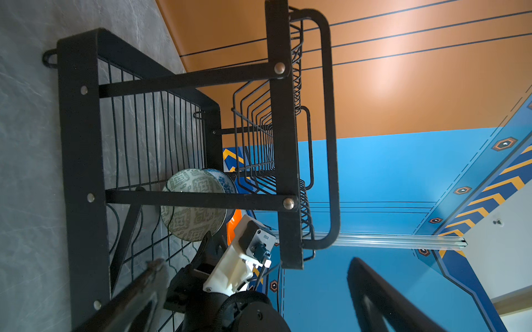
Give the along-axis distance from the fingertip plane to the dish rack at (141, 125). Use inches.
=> 9.3
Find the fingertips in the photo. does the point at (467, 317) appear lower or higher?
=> lower
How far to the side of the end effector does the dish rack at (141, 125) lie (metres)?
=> left 0.187
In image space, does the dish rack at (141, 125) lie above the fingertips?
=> yes
